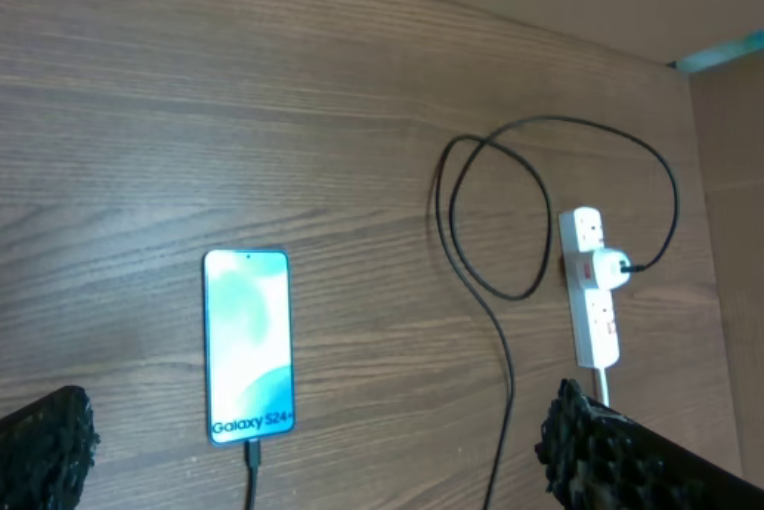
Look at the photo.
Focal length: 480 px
Distance from the fingertips to the phone at <249, 349>: 323mm.
